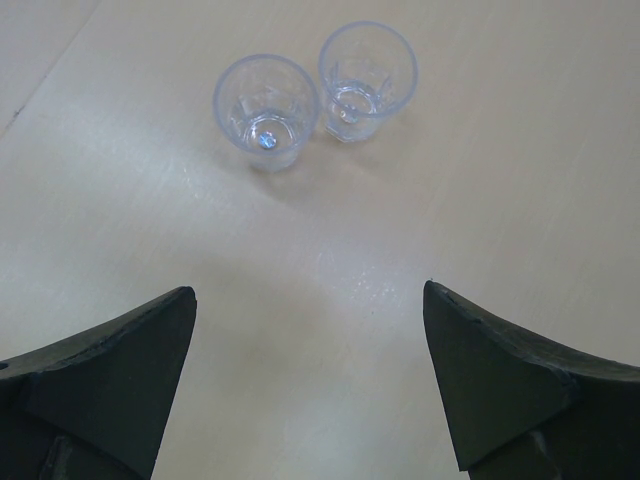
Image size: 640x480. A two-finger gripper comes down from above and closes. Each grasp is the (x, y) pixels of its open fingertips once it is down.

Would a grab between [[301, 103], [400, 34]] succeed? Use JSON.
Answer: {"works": false, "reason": "blocked"}

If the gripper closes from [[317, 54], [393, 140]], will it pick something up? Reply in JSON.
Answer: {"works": true}

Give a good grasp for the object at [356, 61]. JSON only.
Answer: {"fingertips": [[307, 54], [419, 108]]}

